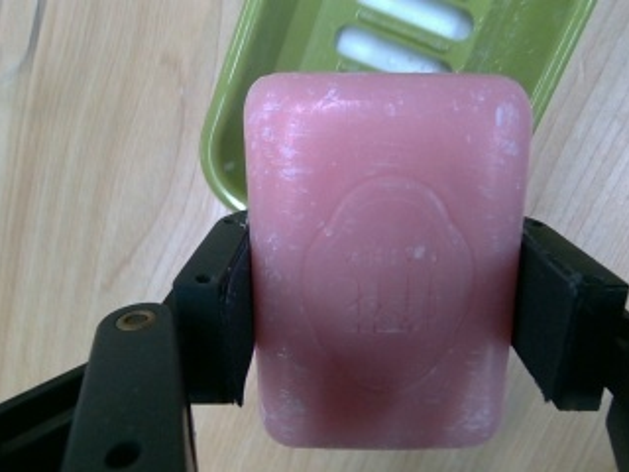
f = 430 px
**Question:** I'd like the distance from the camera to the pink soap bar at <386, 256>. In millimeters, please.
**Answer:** About 76mm

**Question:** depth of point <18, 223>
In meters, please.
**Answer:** About 0.183m

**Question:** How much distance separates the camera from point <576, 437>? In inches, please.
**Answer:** About 6.9in

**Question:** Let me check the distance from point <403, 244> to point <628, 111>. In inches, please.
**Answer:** About 5.1in

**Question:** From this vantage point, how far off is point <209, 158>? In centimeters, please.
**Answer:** About 13.1cm

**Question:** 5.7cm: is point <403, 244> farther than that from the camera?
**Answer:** Yes

